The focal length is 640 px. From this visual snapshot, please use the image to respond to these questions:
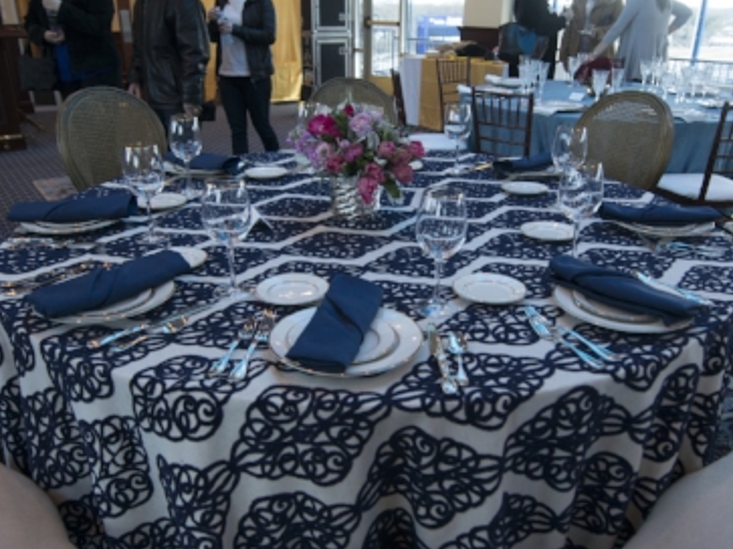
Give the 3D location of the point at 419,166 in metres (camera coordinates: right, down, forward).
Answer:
(0.19, -0.38, 2.31)

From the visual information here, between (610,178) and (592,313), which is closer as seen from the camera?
(592,313)

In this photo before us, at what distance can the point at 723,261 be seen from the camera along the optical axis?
1.44 m

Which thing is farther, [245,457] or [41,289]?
[41,289]

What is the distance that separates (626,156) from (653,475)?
154 centimetres

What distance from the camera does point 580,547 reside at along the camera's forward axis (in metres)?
1.23

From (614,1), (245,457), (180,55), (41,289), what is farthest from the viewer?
(614,1)

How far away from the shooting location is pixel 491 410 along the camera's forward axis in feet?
3.07

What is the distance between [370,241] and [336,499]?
73 centimetres

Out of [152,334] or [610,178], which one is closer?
[152,334]

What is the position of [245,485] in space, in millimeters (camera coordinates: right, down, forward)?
(-188, 330, 992)

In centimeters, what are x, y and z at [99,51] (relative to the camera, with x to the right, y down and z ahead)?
(-178, -148, 437)

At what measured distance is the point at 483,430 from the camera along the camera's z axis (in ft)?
3.11

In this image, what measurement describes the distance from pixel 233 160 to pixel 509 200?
95cm

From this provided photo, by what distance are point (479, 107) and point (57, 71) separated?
10.3 ft

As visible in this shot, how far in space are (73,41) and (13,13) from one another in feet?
15.7

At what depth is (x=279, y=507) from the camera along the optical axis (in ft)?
3.31

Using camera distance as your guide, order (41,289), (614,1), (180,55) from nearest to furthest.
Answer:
(41,289) → (180,55) → (614,1)

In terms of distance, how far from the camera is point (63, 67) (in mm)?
4769

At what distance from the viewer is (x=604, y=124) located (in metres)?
2.46

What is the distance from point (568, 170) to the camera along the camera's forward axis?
5.48ft

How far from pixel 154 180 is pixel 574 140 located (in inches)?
44.8

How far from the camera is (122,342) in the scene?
1.08 m
